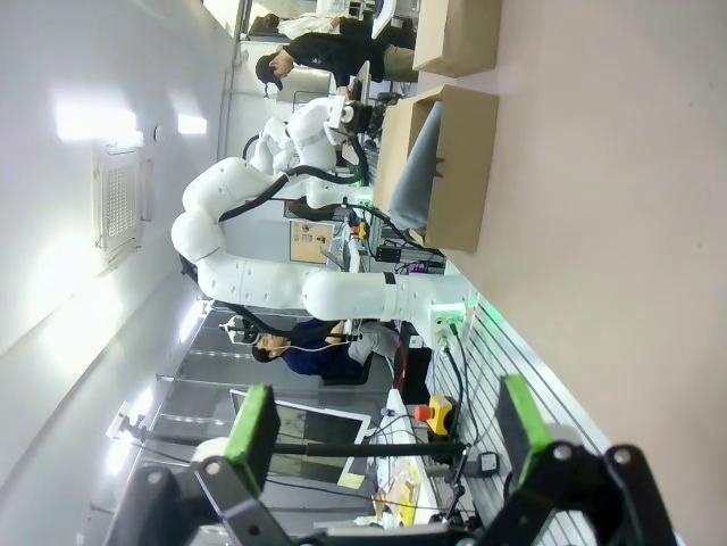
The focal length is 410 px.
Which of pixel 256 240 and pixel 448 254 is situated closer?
pixel 448 254

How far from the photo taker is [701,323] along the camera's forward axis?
0.209 meters

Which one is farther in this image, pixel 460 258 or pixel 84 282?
pixel 84 282

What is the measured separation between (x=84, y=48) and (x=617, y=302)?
2.889m

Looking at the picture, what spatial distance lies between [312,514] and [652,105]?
11.327 ft

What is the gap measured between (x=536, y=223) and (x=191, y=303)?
15.310ft

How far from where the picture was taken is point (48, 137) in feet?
5.590

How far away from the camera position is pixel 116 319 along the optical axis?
274.1cm

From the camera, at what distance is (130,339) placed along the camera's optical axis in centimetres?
306.0

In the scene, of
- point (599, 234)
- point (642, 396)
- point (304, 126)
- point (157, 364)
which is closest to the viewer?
point (642, 396)

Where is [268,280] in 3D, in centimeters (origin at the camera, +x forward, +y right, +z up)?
(88.3, -21.0, 0.0)

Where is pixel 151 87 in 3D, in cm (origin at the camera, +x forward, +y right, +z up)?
(285.4, -178.6, 162.6)

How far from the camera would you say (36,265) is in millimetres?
1754

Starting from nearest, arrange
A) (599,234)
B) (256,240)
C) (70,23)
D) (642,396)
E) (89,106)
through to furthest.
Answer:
(642,396) < (599,234) < (70,23) < (89,106) < (256,240)

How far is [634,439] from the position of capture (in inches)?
10.05

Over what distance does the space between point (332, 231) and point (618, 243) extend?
322.7cm

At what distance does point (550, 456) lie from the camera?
9.3 centimetres

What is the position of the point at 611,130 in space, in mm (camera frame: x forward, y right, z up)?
(305, 224, 135)

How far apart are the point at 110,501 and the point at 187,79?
3.947 meters

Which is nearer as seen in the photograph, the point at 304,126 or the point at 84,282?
the point at 304,126

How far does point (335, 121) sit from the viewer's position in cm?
90.6

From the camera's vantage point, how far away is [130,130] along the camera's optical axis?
262.7 centimetres

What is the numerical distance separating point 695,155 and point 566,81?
0.203 metres
